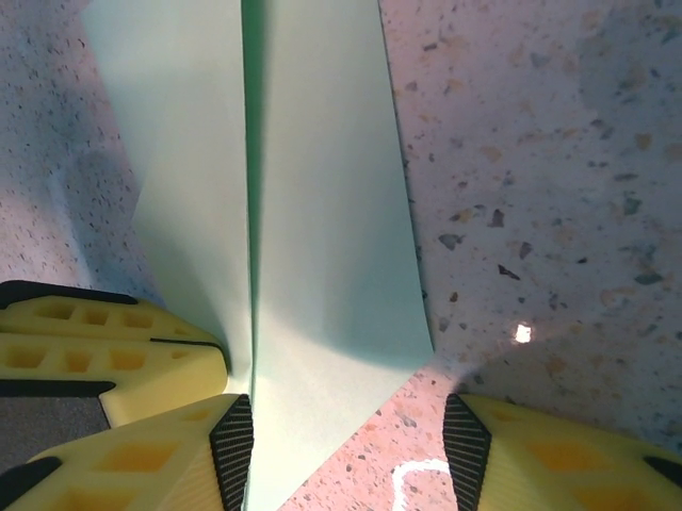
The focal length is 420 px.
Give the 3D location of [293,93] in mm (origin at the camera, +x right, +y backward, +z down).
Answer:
(-11, -90, -36)

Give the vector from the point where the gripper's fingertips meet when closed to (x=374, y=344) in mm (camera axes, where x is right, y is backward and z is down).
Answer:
(6, -7, -14)

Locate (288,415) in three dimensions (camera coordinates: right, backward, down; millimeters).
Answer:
(-17, -130, 49)

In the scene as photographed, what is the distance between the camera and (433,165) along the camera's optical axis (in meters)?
0.077

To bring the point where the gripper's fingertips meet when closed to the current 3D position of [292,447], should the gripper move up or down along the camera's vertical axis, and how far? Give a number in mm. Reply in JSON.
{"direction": "down", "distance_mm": 26}

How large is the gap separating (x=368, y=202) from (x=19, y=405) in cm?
9.0

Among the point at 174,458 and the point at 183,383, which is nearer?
the point at 174,458

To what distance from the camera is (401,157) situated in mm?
81

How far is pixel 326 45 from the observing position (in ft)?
0.268

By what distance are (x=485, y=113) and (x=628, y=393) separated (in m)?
0.054

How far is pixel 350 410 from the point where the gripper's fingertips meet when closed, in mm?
21

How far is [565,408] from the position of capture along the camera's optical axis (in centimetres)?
7.8

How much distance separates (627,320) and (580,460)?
23 millimetres

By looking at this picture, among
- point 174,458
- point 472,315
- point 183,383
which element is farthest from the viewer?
point 183,383

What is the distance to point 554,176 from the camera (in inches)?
2.62

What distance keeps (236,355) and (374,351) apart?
0.055m

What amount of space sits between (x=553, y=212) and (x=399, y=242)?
0.098 ft

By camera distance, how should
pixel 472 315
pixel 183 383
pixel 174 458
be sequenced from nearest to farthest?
pixel 174 458, pixel 472 315, pixel 183 383

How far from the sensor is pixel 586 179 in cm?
6.4

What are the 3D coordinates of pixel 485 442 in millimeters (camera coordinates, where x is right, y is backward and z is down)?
(24, -68, 30)

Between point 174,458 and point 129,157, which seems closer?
point 174,458

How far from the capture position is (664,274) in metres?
0.062

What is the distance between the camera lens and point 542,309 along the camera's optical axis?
7.5cm

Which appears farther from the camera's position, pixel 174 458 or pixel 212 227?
pixel 212 227

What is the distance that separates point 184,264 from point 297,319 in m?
0.047

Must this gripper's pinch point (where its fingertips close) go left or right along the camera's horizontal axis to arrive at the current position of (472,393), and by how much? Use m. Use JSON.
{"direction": "right", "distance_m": 0.026}

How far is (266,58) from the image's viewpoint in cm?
9.1
